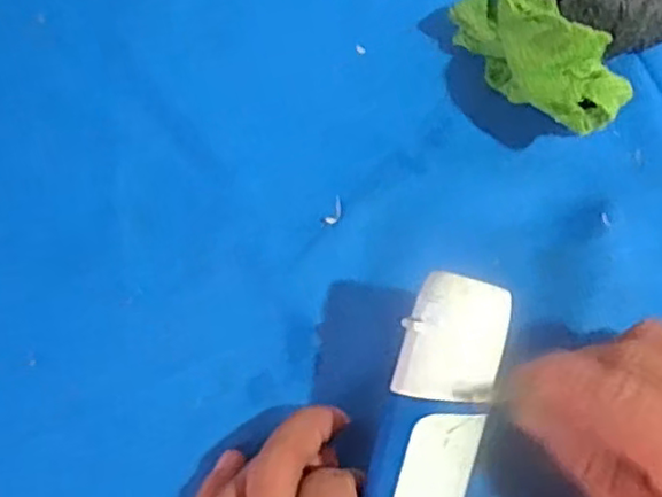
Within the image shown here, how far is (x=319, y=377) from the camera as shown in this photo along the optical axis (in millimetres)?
331

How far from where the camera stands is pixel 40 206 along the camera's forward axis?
1.163 ft

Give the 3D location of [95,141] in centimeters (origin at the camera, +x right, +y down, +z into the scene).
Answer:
(-11.2, -5.1, 36.1)

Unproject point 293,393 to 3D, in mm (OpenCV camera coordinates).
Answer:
(-16, 61, 332)

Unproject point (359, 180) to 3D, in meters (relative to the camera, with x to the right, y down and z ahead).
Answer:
(0.013, -0.032, 0.353)

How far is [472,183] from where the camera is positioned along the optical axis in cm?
35.0

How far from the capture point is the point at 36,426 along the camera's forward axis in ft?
1.09

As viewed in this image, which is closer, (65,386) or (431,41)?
(65,386)

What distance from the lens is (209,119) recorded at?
1.190 ft

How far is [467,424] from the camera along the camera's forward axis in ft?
0.92

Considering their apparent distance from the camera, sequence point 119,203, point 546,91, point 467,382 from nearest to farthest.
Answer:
point 467,382, point 546,91, point 119,203

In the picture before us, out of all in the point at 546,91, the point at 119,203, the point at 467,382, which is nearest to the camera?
the point at 467,382

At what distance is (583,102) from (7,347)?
0.27m

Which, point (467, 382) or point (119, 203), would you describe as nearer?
point (467, 382)

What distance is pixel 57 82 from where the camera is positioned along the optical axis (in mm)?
370

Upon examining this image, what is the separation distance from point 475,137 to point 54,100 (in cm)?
20.4

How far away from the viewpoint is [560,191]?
344 millimetres

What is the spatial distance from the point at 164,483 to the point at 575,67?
9.64 inches

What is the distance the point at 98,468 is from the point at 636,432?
21.5 cm

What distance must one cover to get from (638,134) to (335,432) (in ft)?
0.63

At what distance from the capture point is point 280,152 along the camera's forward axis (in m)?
0.36

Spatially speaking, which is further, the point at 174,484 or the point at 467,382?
the point at 174,484

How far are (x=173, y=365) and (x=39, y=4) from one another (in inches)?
7.88
